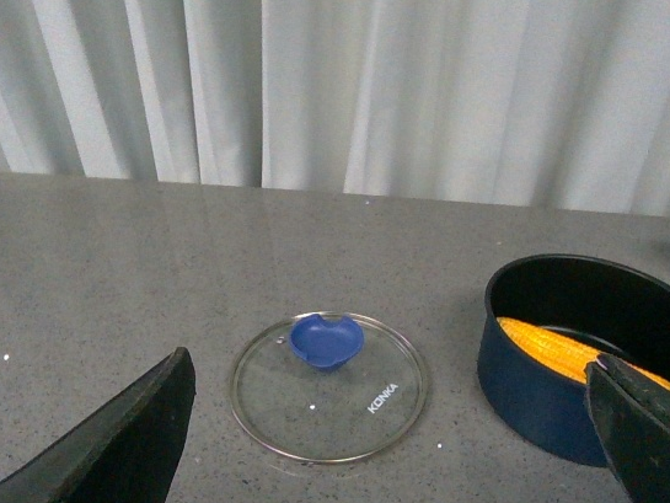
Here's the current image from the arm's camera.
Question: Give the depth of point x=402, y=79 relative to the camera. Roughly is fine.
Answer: That's 0.66 m.

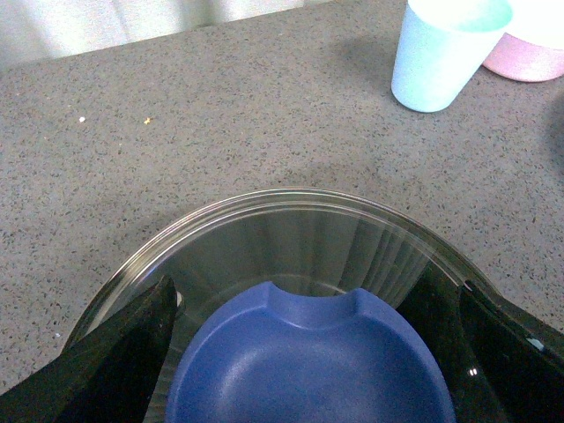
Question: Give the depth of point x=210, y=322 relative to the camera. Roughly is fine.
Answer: That's 0.08 m.

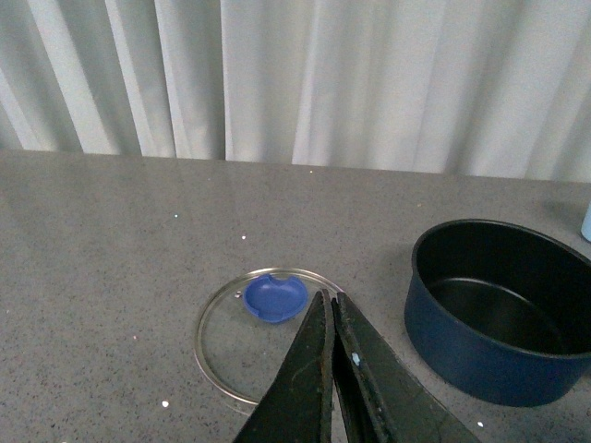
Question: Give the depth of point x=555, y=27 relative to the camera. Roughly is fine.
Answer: That's 0.50 m.

